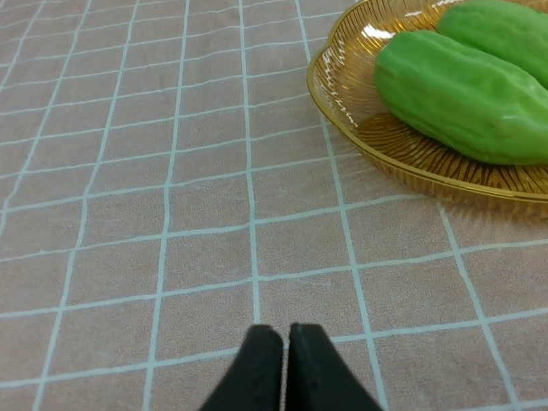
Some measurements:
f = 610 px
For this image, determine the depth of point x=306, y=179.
Depth: 13.4 in.

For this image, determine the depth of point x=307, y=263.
Depth: 11.6 in.

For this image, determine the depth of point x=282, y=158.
Depth: 14.1 in.

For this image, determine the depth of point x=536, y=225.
Depth: 11.5 in.

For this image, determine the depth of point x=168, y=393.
Depth: 9.9 in.

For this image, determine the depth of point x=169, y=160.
Depth: 14.8 in.

